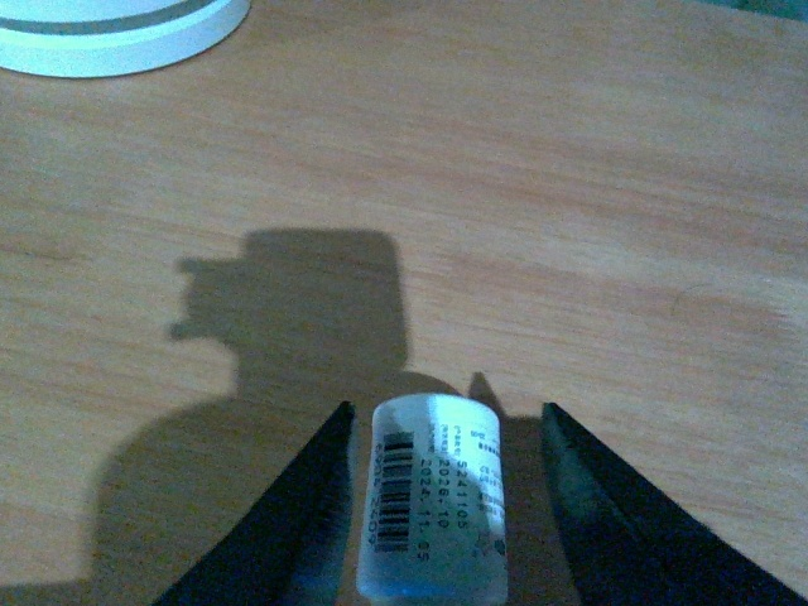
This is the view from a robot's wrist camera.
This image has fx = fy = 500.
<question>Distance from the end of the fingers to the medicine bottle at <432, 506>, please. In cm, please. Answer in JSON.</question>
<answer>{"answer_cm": 1.7}</answer>
